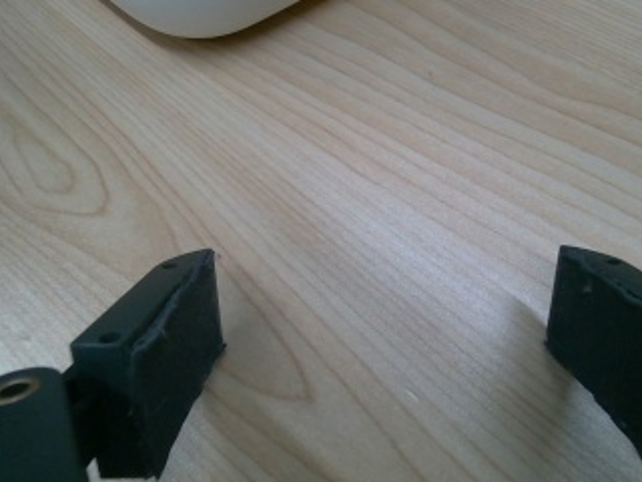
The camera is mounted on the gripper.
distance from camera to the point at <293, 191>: 12.4 cm
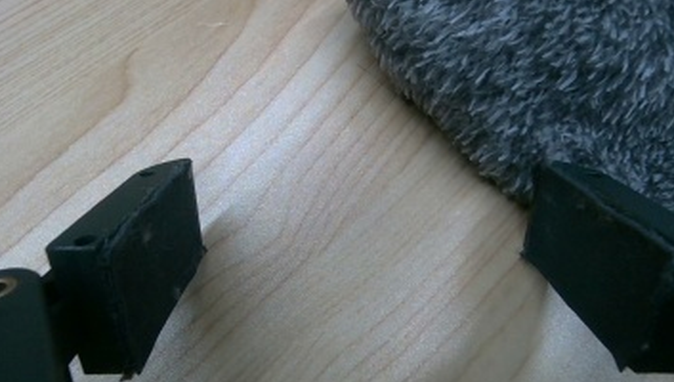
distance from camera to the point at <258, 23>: 13.3 cm
